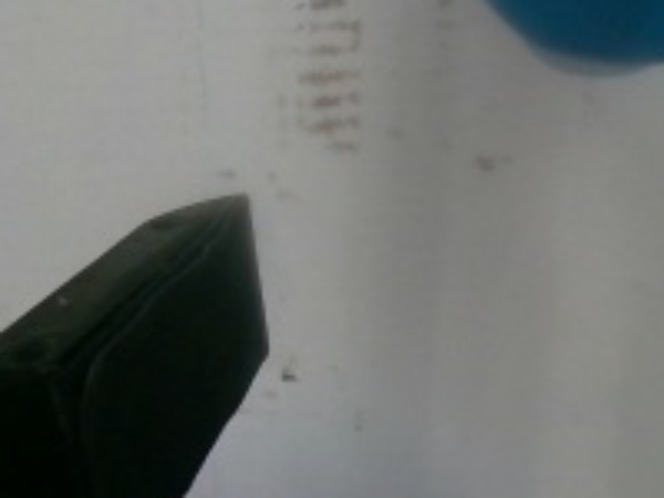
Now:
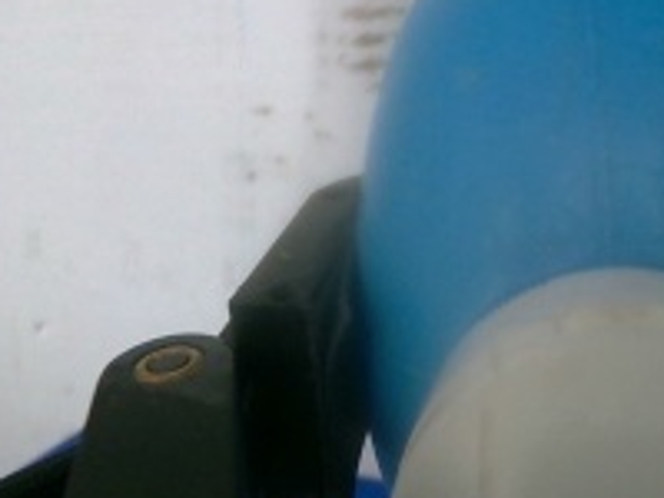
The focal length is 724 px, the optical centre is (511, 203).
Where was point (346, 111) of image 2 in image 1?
[307, 170]
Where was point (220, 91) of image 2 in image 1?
[186, 157]
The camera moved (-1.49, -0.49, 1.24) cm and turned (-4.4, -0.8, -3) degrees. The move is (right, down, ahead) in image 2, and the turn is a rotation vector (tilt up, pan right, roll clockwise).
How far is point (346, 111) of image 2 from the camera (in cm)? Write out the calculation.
Same point in image 1: (307, 170)
Lens distortion: small
Without the rotation = (307, 170) rotated by (4.4, 0.8, 3) degrees = (320, 104)
Parallax in x = 320 - 346 = -26 px
Pixels from centre = 320 - 511 = -191 px
Depth = (focal length * move right - pixels from centre * move ahead) / parallax = (724 * (-1.49) - (-191) * 1.24) / (-26) = (-1078.76 - (-236.84)) / (-26) = -841.92 / (-26) = 32.4 cm
